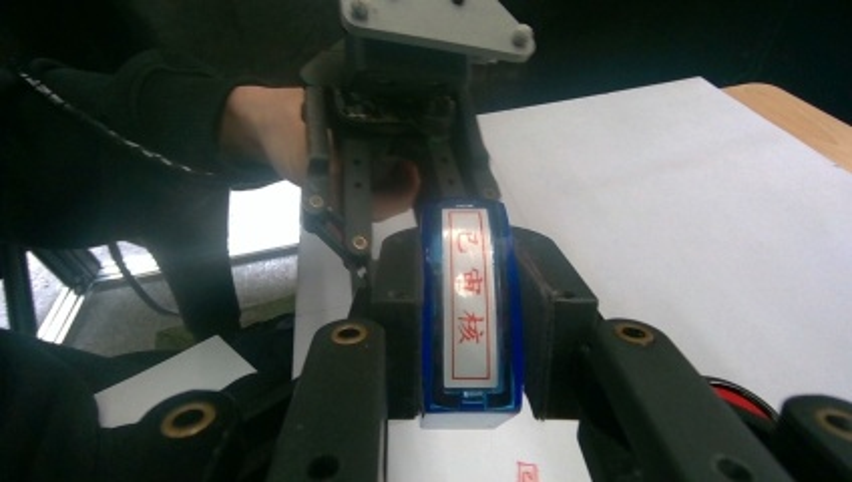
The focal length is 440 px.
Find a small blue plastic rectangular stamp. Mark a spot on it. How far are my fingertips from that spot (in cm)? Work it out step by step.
Where the fingertips would meet: at (459, 265), depth: about 11.2 cm
Small blue plastic rectangular stamp: at (471, 290), depth: about 8.9 cm
Forward = object depth - fingertip depth = 8.9 - 11.2 = -2.3 cm
Right of the fingertips: about 0.1 cm
Down from the fingertips: about 0.4 cm
Straight-line distance = sqrt(forward^2 + right^2 + down^2) = sqrt((-2.3)^2 + 0.1^2 + 0.4^2) = 2.3 cm
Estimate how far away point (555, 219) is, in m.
0.382
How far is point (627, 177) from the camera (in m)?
0.414
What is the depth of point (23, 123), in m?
0.257
